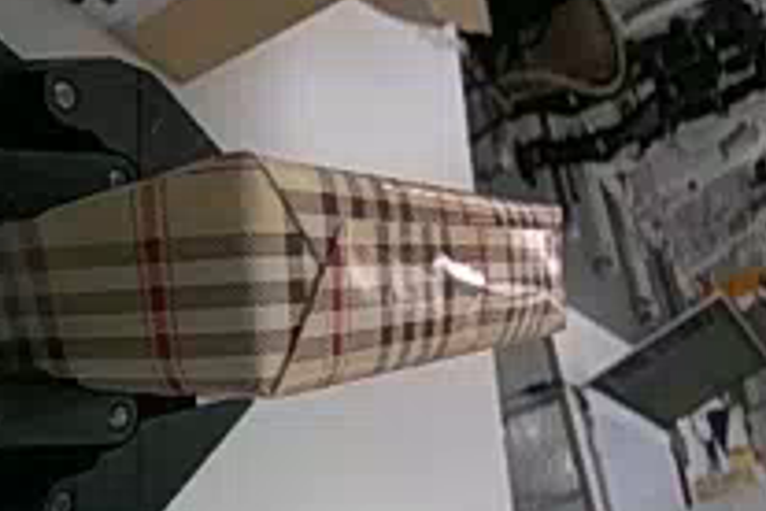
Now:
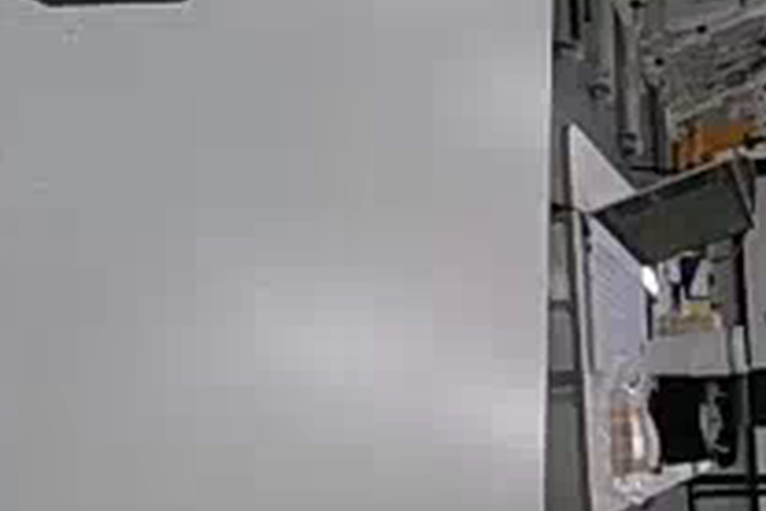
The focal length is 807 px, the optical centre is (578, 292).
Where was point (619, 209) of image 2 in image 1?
[616, 373]
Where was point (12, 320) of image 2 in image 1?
out of view
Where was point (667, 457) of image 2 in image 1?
out of view
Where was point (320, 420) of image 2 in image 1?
out of view
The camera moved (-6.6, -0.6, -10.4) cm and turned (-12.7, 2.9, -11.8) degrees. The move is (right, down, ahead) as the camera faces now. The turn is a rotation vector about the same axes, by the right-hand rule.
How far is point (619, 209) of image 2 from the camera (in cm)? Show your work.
Match in image 1: (616, 373)
Lens distortion: small
Without the rotation = (616, 373) rotated by (12.7, -2.9, 11.8) degrees = (576, 196)
Disparity in x = 576 − 619 = -43 px
Pixels from centre = 576 − 578 = -2 px
Depth = (focal length × move right − pixels from centre × move ahead) ÷ disparity = (807 × (-6.6) − (-2) × (-10.4)) ÷ (-43) = (-5326.2 − 20.8) ÷ (-43) = -5347 ÷ (-43) = 124.3 cm
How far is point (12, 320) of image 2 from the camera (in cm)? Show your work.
Match in image 1: out of view, so can't triangulate
Estimated depth ≈ 22.3 cm
